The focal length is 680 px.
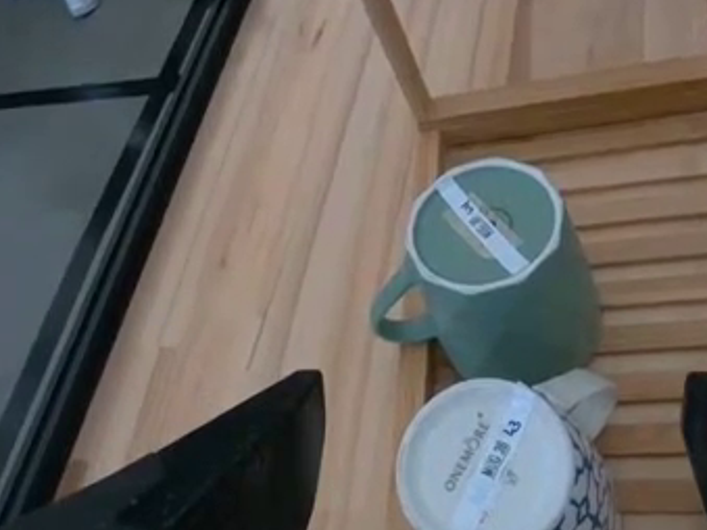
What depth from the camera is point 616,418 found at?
0.33m

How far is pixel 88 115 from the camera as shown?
87.83 inches

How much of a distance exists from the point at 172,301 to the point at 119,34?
2187 mm

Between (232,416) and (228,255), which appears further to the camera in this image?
(228,255)

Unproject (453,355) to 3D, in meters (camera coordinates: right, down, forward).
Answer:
(0.052, 0.047, 0.343)

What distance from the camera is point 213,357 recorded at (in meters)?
0.44

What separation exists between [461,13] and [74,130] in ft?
6.34

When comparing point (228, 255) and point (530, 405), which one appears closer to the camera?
point (530, 405)

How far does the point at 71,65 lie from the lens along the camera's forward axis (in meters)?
2.42

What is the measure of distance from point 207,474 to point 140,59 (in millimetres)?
2403

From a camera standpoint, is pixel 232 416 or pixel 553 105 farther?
pixel 553 105

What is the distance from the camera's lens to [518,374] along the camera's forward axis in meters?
0.33

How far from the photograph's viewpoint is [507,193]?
305mm

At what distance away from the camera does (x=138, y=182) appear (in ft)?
1.74

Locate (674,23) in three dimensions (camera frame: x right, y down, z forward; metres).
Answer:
(0.224, -0.169, 0.449)

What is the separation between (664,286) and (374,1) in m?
0.22

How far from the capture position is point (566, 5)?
496 mm
